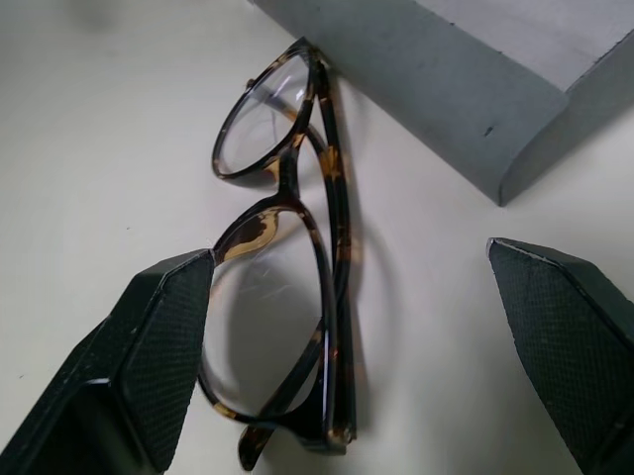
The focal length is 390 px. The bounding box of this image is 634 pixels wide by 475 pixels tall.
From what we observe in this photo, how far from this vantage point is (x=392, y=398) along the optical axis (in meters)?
0.09

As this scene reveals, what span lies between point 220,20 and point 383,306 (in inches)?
6.70

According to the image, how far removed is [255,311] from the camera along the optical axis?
0.11 metres

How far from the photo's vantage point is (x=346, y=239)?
4.29 inches

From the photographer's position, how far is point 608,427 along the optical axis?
6.2 cm

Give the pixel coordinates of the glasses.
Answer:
(288, 248)

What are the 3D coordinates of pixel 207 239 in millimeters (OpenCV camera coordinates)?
(-34, 1, 128)

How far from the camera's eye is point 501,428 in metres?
0.08

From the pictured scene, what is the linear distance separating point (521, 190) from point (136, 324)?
0.10 metres

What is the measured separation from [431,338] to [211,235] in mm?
75

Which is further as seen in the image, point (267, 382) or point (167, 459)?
point (267, 382)

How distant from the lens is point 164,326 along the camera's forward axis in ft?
0.23

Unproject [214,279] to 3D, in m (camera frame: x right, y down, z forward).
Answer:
(-0.029, 0.012, 0.115)

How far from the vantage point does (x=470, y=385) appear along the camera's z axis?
0.09 metres

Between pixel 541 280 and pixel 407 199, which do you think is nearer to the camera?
pixel 541 280

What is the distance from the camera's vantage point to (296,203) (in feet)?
0.38

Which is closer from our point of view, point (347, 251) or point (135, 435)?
point (135, 435)

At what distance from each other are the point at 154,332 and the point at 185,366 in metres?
0.01
